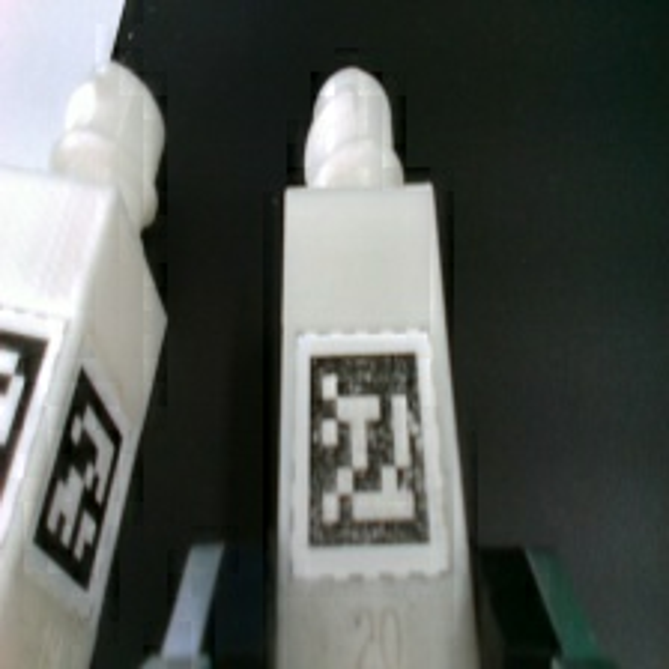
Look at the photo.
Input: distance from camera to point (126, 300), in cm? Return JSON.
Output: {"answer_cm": 9.9}
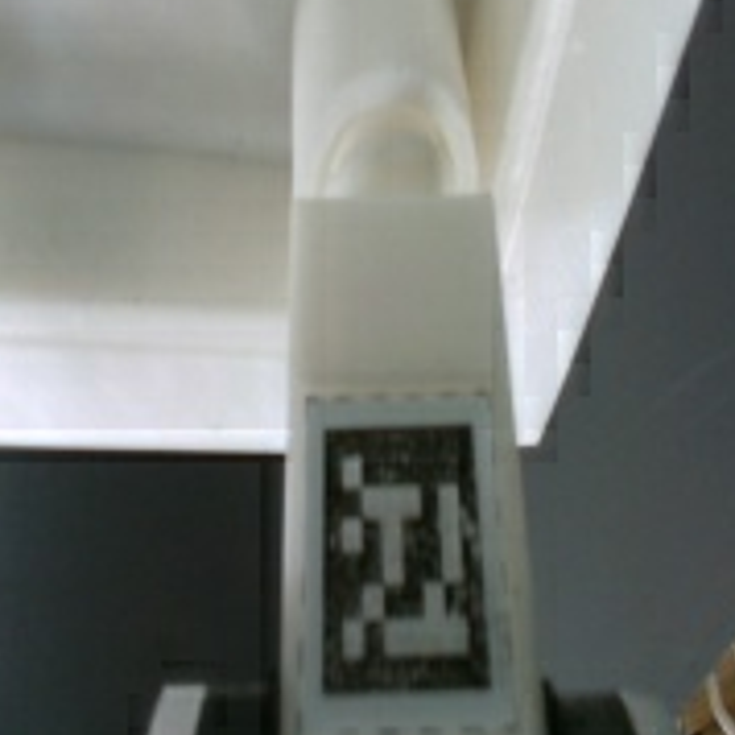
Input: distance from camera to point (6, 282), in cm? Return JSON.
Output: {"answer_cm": 12.5}
